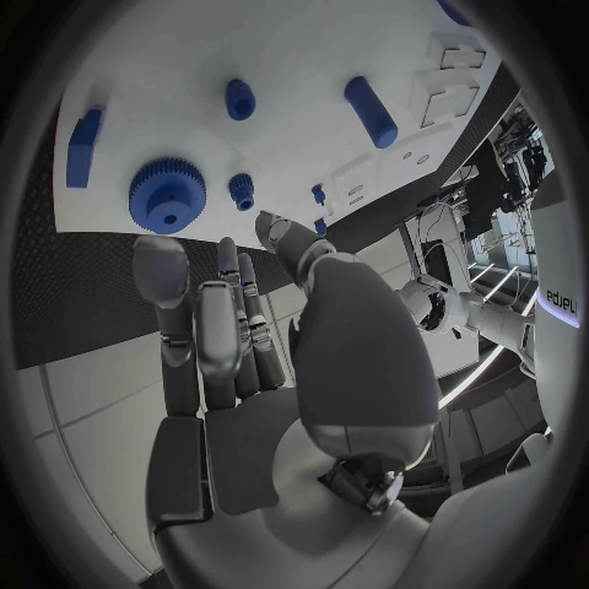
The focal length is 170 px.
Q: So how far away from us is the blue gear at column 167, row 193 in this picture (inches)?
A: 3 in.
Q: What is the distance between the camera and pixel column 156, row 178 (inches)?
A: 3 in.
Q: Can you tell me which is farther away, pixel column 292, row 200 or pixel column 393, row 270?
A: Pixel column 393, row 270.
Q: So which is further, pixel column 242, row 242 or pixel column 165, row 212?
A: Pixel column 242, row 242.
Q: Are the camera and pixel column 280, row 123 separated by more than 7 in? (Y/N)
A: N.
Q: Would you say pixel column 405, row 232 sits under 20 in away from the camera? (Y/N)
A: N.
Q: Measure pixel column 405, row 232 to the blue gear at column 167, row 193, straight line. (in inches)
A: 42 in.
